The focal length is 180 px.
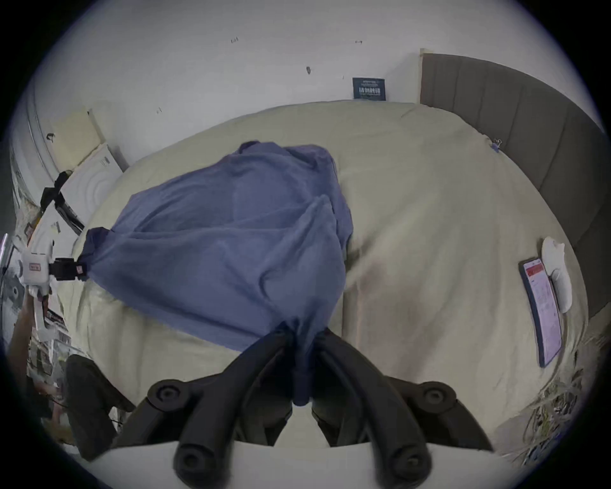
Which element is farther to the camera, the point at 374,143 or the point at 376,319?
the point at 374,143

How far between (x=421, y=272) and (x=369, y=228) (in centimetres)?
7.8

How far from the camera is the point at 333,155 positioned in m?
0.31

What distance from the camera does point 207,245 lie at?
8.37 inches

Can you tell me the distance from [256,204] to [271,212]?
0.130 ft

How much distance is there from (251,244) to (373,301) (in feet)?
0.47

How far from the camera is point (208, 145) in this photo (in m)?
0.51

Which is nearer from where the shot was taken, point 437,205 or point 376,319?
point 376,319

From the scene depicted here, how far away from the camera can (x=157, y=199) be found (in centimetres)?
31.5

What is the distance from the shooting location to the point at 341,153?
30.6 centimetres

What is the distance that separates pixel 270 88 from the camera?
2.292ft

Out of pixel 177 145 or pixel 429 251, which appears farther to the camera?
pixel 177 145

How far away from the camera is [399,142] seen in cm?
30.5

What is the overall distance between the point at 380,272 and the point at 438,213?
125 mm

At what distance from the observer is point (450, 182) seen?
0.22 metres

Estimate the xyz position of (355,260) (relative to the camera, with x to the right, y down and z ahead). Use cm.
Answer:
(5.2, 1.6, 18.5)

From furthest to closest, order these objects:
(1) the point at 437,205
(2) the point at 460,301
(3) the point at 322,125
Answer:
(3) the point at 322,125 → (1) the point at 437,205 → (2) the point at 460,301

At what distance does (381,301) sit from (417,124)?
492mm

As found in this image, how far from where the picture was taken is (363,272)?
0.578ft

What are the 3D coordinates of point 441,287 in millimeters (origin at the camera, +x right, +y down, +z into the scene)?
(141, 44, 150)

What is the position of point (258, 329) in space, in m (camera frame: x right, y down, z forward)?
(-0.047, 0.084, 0.163)

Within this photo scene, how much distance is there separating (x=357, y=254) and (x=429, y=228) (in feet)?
0.33

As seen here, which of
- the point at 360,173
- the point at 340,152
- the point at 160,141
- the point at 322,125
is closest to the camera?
the point at 360,173
